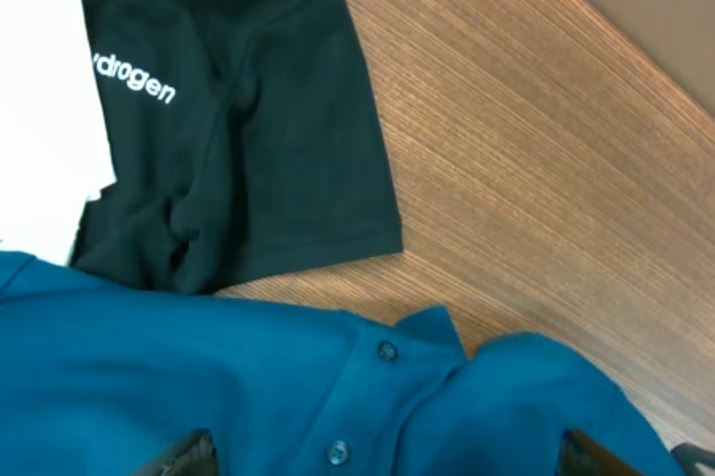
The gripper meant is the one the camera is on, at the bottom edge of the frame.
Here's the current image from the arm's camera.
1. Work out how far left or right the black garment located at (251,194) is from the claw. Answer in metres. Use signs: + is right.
-0.08
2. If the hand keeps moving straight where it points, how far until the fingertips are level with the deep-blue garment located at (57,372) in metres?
0.12
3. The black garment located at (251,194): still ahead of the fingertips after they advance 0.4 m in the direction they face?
nope
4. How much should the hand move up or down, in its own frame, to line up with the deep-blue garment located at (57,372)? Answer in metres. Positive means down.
0.07
